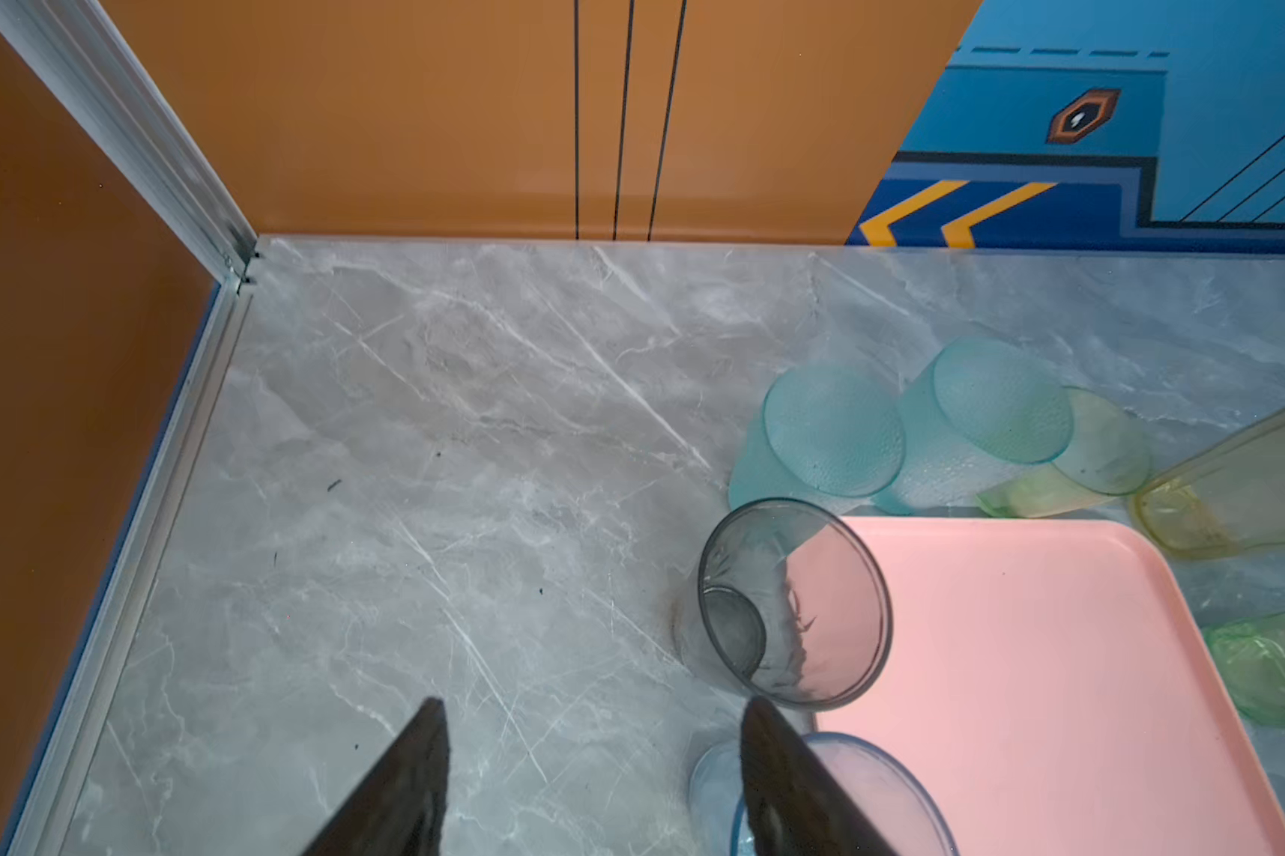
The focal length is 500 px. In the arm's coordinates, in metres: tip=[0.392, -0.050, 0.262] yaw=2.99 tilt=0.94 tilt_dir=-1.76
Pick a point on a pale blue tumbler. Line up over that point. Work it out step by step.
Pale blue tumbler: pixel (987, 416)
Going straight down, the gripper lands at: (579, 720)
Gap right in the image ≈ 0.225 m
Gap up in the image ≈ 0.143 m
Image right, in the arm's axes = (cos(yaw), sin(yaw)) = (cos(2.99), sin(2.99)) = (-0.989, 0.151)
Image up, in the arm's axes = (-sin(yaw), cos(yaw)) = (-0.151, -0.989)
Move = gap right × image right + gap up × image up = 0.225 × (-0.989, 0.151) + 0.143 × (-0.151, -0.989) = (-0.244, -0.107) m
Target = tip + move = (0.392, -0.050) + (-0.244, -0.107) = (0.148, -0.157) m
Distance to move = √((-0.244)² + (-0.107)²) = 0.266 m
Lined up already (within 0.02 m)? 0.266 ≥ 0.02, so no
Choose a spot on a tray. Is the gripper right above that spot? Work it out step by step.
Tray: pixel (1047, 700)
Going straight down, the gripper lands at: (579, 720)
Gap right in the image ≈ 0.303 m
Gap up in the image ≈ 0.010 m
Image right, in the arm's axes = (cos(yaw), sin(yaw)) = (cos(2.99), sin(2.99)) = (-0.989, 0.151)
Image up, in the arm's axes = (-sin(yaw), cos(yaw)) = (-0.151, -0.989)
Move = gap right × image right + gap up × image up = 0.303 × (-0.989, 0.151) + 0.010 × (-0.151, -0.989) = (-0.301, 0.036) m
Target = tip + move = (0.392, -0.050) + (-0.301, 0.036) = (0.091, -0.014) m
Distance to move = √((-0.301)² + 0.036²) = 0.303 m
Lined up (within 0.02 m)? 0.303 ≥ 0.02, so no
